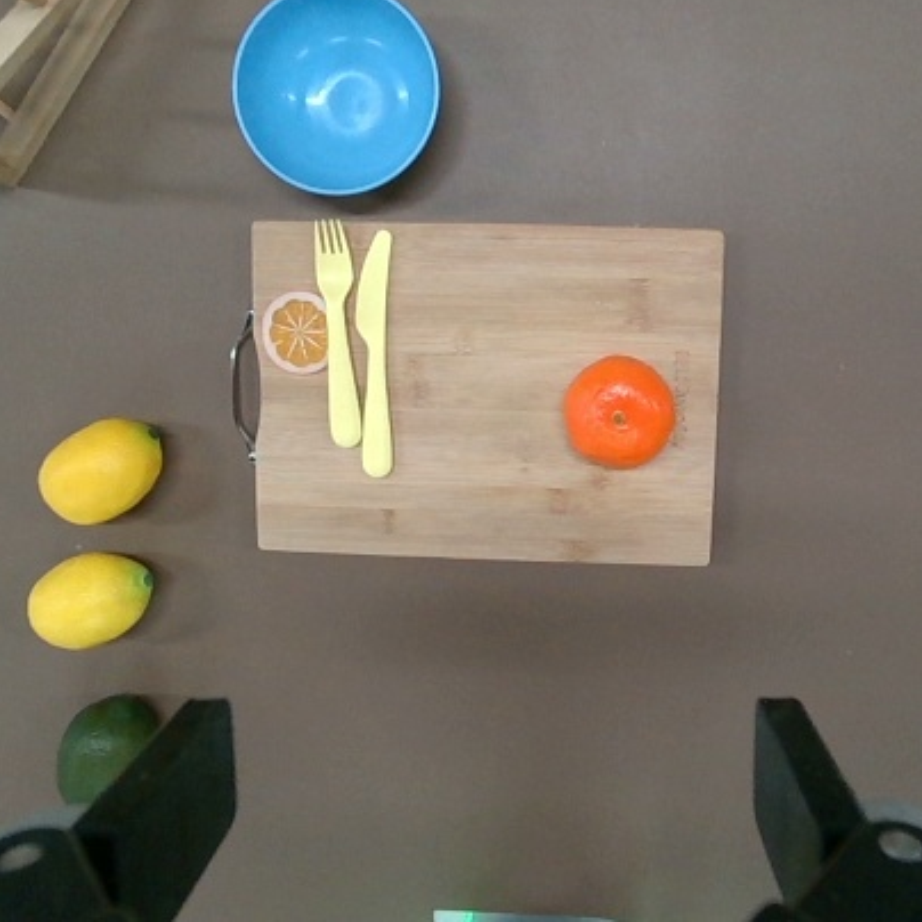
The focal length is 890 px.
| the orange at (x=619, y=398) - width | 71 millimeters. |
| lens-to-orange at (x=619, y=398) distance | 563 millimeters. |
